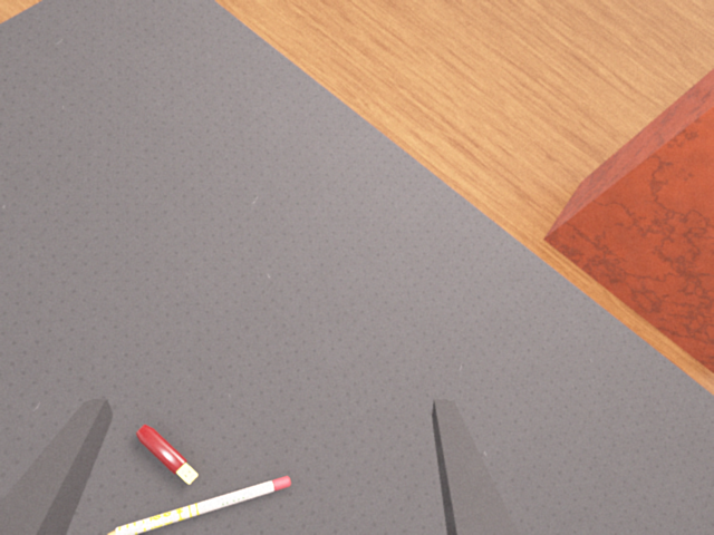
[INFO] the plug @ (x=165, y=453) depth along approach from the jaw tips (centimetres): 15.1
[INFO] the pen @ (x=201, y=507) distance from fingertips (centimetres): 29.0
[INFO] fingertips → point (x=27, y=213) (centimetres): 38.9
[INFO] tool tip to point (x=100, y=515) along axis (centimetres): 11.8
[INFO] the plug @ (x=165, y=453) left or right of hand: left
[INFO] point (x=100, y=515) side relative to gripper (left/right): left
